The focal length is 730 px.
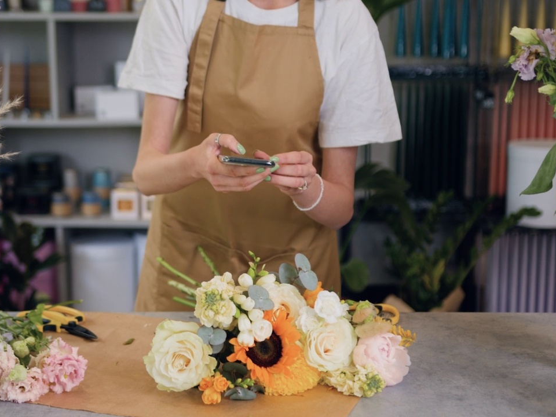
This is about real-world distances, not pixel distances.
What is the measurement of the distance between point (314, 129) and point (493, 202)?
1650 millimetres

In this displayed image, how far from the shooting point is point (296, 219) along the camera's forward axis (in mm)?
1656

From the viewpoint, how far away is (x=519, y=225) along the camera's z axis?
297 centimetres

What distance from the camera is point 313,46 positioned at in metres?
1.56

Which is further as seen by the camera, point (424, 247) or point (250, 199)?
point (424, 247)

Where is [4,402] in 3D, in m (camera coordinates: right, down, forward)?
(-0.37, 0.26, 0.98)

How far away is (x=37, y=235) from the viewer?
3020mm

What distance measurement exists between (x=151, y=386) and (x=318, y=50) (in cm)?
84

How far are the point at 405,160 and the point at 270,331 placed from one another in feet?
7.60

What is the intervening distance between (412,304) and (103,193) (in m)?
1.46

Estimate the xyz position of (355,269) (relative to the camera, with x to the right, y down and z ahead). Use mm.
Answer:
(291, 226, 2731)

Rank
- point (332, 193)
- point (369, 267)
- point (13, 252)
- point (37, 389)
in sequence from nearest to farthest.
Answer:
point (37, 389) → point (332, 193) → point (13, 252) → point (369, 267)

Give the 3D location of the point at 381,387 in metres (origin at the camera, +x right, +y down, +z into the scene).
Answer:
(0.14, 0.24, 0.98)

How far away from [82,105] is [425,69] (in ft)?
5.03

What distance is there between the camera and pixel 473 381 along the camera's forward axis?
3.44ft

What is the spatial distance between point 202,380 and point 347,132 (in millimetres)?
753

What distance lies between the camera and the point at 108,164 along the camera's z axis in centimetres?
350

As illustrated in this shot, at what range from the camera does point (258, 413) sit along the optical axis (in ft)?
3.10

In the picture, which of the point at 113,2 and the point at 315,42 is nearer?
the point at 315,42

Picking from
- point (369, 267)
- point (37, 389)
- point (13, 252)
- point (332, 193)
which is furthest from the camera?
point (369, 267)

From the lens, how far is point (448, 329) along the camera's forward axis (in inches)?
49.0

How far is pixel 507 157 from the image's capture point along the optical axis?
3050 millimetres

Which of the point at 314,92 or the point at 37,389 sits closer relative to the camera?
the point at 37,389
